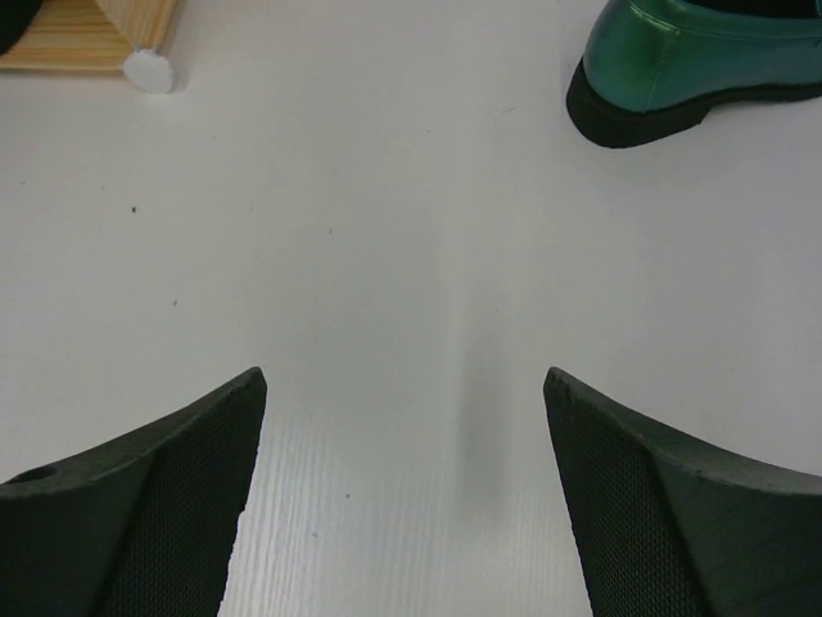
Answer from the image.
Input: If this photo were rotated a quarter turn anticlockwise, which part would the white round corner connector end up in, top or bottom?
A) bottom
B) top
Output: A) bottom
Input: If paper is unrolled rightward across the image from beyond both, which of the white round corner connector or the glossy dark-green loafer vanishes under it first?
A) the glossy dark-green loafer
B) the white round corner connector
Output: B) the white round corner connector
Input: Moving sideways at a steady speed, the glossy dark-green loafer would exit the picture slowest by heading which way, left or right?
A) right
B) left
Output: B) left
